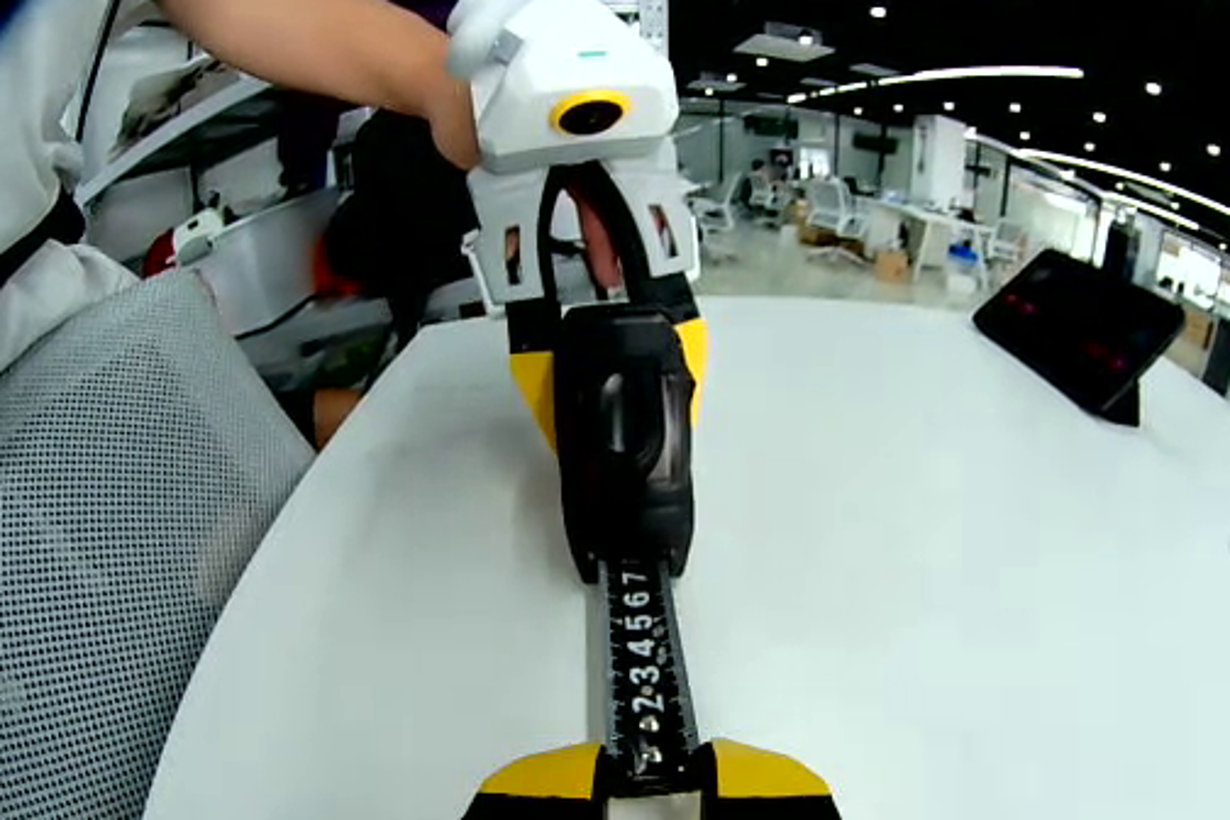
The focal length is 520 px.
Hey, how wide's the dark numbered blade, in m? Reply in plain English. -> Side to side, the width of the dark numbered blade is about 0.022 m.
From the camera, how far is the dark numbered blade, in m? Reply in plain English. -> The picture puts the dark numbered blade at a depth of 0.115 m.
